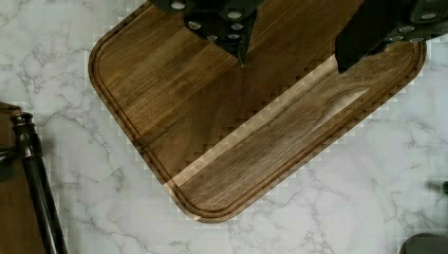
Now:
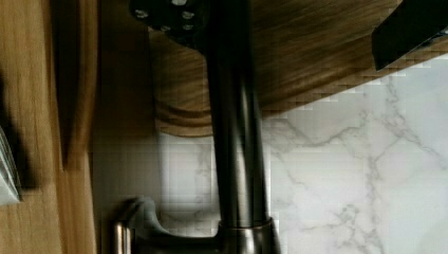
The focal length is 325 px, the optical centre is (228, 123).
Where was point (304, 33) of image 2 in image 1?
[260, 157]
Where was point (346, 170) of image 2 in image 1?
[301, 214]
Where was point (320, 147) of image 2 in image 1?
[285, 206]
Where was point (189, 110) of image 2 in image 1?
[218, 208]
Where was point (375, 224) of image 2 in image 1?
[324, 237]
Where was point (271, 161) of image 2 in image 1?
[264, 220]
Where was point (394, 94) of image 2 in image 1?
[311, 171]
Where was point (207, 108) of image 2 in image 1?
[226, 204]
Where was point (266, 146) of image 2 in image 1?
[260, 213]
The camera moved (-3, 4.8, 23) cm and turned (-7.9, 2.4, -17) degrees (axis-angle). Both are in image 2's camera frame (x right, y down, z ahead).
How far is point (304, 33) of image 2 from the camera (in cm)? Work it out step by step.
Same point in image 1: (260, 157)
Lens distortion: small
Corrected for the turn = (260, 157) rotated by (7.9, -2.4, 17) degrees = (242, 118)
Parallax in y = 118 - 33 = 85 px
Pixels from centre = 118 - 123 = -5 px
Depth = (focal length * move down - pixels from centre * move ahead) / parallax = (325 * 4.8 - (-5) * 23) / 85 = (1560 - (-115)) / 85 = 1675 / 85 = 19.7 cm
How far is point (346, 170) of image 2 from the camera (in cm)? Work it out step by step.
Same point in image 1: (301, 214)
Lens distortion: small
Corrected for the turn = (301, 214) rotated by (7.9, -2.4, 17) degrees = (263, 182)
Parallax in x = 263 - 346 = -83 px
Pixels from centre = 263 - 228 = 35 px
Depth = (focal length * move right - pixels from centre * move ahead) / parallax = (325 * (-3) - 35 * 23) / (-83) = (-975 - 805) / (-83) = -1780 / (-83) = 21.4 cm
